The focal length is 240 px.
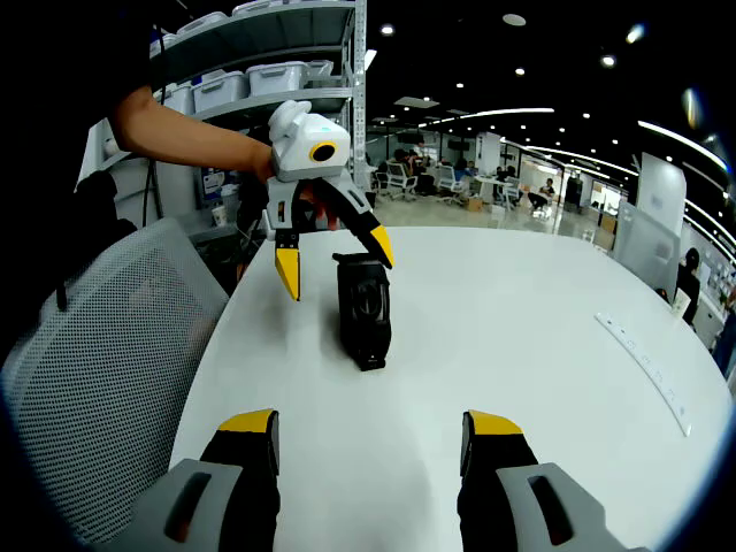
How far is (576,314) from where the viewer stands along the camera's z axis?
0.959 feet

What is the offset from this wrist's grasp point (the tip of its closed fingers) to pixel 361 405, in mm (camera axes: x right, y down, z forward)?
(-11, 31, 61)

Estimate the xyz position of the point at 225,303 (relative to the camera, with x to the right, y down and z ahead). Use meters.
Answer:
(-0.221, 0.015, 0.326)

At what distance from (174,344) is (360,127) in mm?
934

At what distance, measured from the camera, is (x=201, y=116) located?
0.537m

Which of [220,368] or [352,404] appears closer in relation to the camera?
[352,404]

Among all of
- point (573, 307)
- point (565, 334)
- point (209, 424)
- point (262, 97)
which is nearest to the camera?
point (209, 424)

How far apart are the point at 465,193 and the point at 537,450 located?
4.720m

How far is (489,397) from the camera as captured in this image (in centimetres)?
18.8

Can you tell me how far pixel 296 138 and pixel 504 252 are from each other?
0.488m

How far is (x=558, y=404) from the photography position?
168 mm

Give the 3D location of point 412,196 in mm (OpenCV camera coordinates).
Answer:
(803, -1866, 4360)

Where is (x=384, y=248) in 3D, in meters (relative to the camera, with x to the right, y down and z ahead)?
(0.015, -0.045, 0.245)

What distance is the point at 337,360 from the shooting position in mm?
230

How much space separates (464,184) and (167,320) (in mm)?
4822

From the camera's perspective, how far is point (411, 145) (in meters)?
4.612

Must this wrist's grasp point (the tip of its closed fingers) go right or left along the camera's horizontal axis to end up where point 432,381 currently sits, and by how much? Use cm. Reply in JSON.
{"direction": "right", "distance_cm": 5.3}

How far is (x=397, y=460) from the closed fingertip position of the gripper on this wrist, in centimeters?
6.3

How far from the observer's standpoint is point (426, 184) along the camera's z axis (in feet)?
14.061

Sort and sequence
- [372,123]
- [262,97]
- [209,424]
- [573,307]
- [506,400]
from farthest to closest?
1. [372,123]
2. [262,97]
3. [573,307]
4. [506,400]
5. [209,424]

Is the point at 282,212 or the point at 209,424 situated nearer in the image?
the point at 209,424

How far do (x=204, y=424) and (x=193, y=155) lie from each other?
11.62 inches

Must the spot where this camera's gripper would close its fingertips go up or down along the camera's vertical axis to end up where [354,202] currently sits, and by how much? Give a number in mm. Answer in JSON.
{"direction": "up", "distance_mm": 160}

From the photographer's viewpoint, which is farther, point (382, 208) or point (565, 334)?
point (382, 208)

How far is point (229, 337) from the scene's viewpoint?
0.823 feet

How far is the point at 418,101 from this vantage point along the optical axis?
12.034 ft

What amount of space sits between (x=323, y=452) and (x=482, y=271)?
37.8 centimetres
